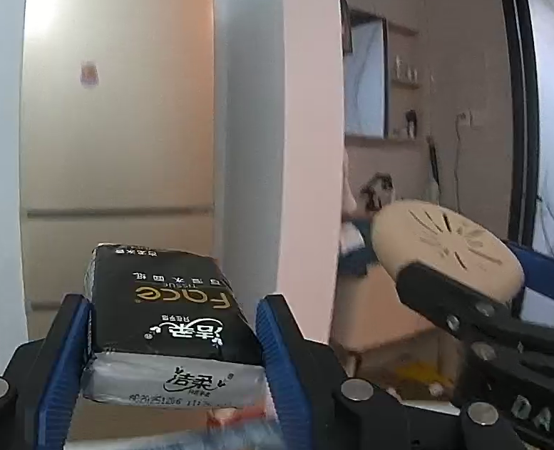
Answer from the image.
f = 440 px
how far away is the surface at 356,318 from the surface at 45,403 1.634 meters
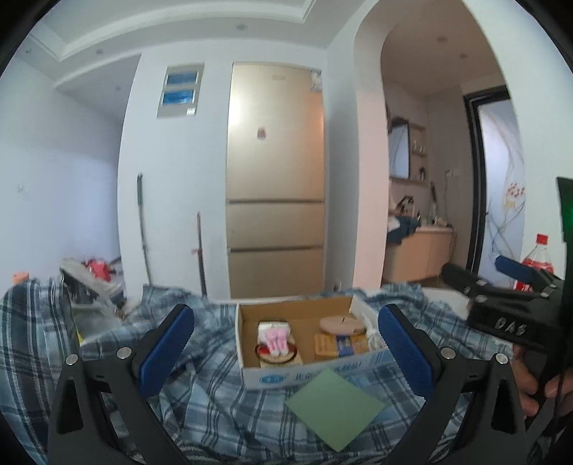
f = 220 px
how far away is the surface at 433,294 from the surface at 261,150 0.985 meters
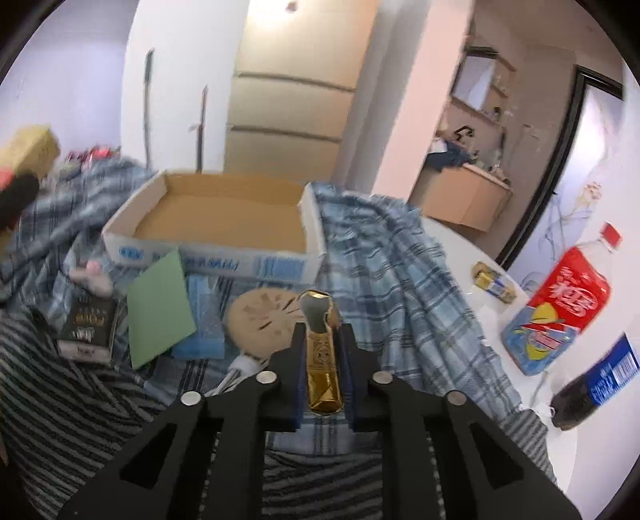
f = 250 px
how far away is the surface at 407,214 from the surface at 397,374 0.301 meters
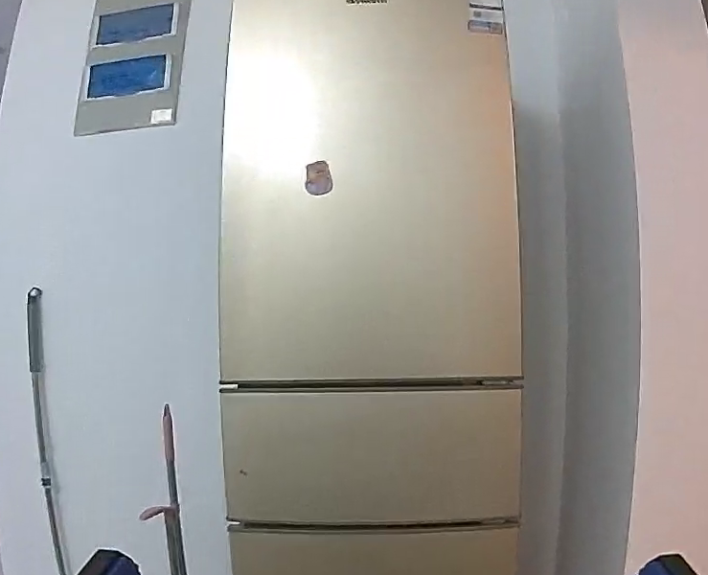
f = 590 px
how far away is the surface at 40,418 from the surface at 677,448 1.642 meters
